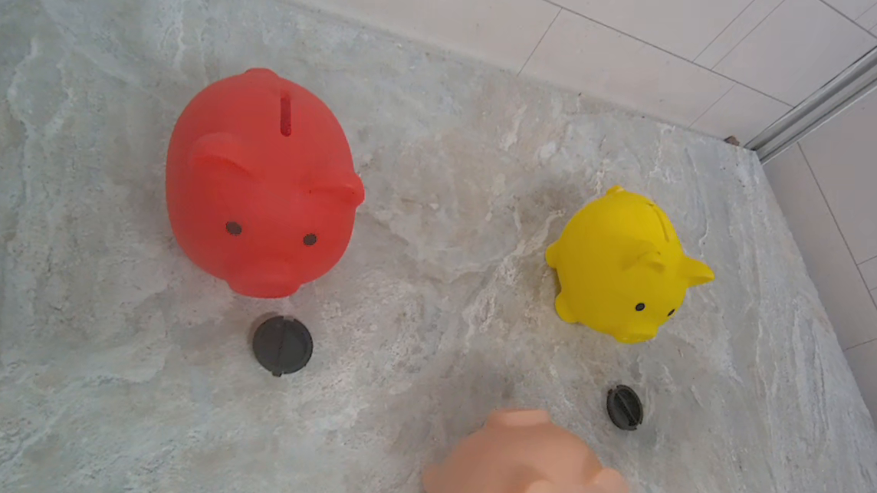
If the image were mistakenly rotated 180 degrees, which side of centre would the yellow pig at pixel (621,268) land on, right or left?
left

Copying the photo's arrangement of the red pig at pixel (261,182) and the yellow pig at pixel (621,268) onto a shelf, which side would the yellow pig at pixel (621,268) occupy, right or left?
right

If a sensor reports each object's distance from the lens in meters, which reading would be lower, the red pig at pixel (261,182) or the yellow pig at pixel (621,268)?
the red pig

